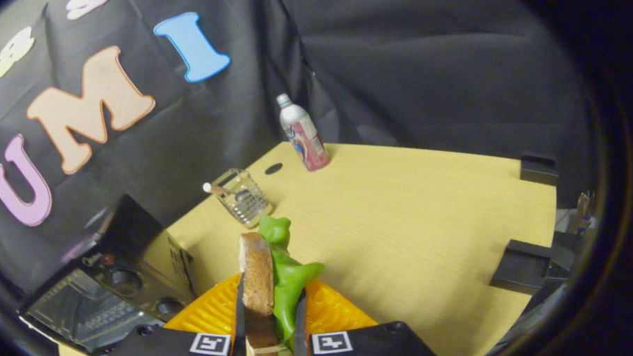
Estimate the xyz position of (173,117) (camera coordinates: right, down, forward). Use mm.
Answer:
(-416, -213, 566)

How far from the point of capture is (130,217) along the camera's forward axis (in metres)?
0.238

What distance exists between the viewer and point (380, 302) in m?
0.200

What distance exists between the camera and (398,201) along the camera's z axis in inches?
12.85

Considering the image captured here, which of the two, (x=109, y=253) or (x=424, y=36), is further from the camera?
(x=424, y=36)

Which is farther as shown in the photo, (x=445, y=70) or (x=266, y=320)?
(x=445, y=70)

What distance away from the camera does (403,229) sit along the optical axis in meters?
0.279

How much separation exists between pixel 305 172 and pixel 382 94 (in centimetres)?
49.7

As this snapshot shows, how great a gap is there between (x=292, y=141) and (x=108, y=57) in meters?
0.649

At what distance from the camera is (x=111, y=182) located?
467mm

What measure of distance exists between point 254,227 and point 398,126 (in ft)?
2.236

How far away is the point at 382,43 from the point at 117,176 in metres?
0.954

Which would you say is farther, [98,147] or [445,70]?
[445,70]

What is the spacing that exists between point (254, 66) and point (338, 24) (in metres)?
0.352

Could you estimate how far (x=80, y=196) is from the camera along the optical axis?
39.7 centimetres

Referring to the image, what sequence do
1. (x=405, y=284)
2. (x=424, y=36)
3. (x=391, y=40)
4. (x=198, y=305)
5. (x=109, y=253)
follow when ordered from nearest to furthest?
(x=198, y=305) < (x=109, y=253) < (x=405, y=284) < (x=424, y=36) < (x=391, y=40)

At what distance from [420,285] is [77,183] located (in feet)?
2.704

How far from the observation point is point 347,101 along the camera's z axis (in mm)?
891

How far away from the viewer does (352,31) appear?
24.78 inches

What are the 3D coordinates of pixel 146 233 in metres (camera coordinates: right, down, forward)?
(-0.239, 0.093, 0.253)

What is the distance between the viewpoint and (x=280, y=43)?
73.5 cm

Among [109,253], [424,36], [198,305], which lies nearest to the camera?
[198,305]

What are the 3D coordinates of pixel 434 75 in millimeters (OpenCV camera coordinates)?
(388, -358, 580)
